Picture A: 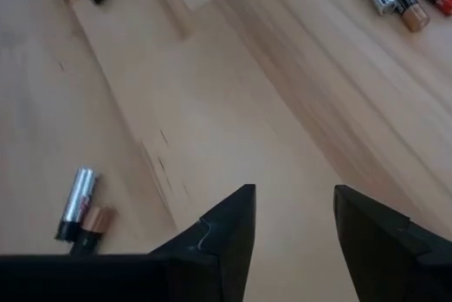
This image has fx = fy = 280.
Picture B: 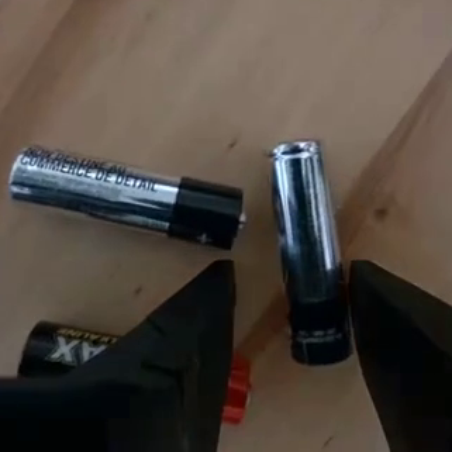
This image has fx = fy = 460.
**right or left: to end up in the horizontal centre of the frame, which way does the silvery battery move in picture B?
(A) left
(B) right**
A

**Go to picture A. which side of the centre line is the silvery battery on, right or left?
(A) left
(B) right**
A

